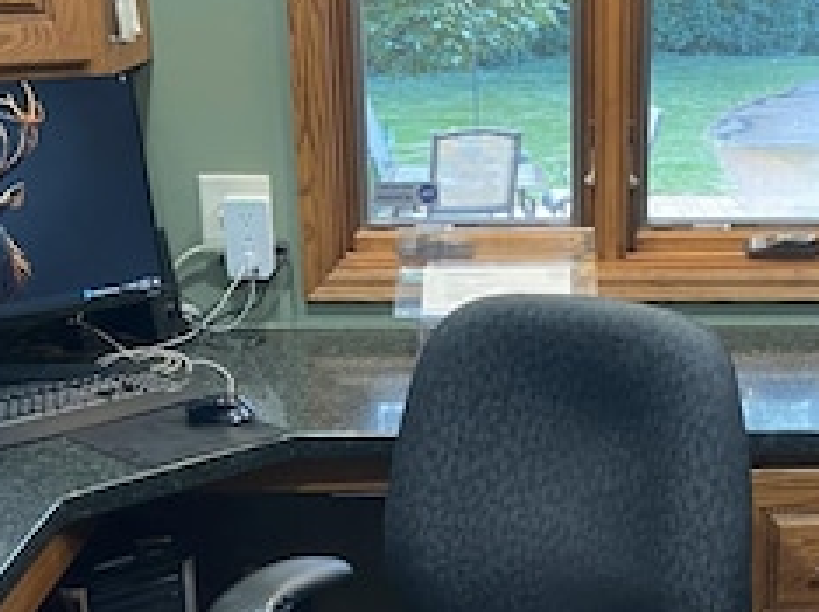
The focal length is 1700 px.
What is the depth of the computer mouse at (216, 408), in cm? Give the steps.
Endpoints: (184, 410), (254, 410)
Real size ≈ 9.9 cm
Size in the image = 254 - 184 = 70 px
Depth = focal length × real size / size in the image = 1700 × 9.9 / 70 = 240.4 cm
